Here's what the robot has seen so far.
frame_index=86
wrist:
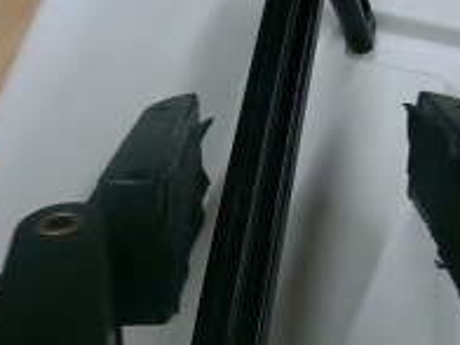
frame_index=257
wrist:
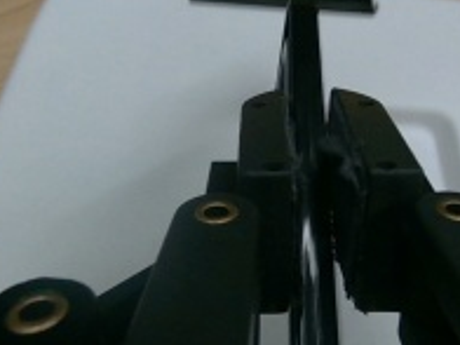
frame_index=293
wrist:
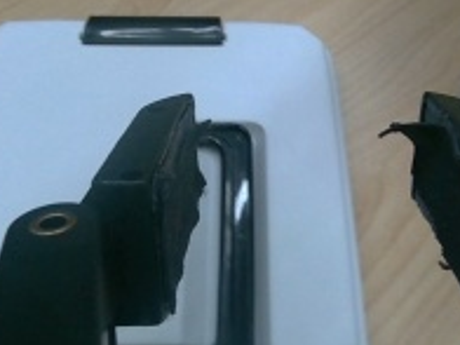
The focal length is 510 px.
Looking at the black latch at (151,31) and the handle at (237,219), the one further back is the black latch.
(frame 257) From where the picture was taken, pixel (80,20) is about 0.23 metres away.
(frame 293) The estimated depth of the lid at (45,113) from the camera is 0.23 metres.
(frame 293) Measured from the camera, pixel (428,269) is 0.22 metres away.
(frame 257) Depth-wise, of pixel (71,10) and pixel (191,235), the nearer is pixel (191,235).
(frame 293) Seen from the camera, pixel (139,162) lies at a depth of 0.09 metres.
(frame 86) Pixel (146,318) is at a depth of 0.09 metres.
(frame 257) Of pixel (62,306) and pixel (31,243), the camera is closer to pixel (62,306).
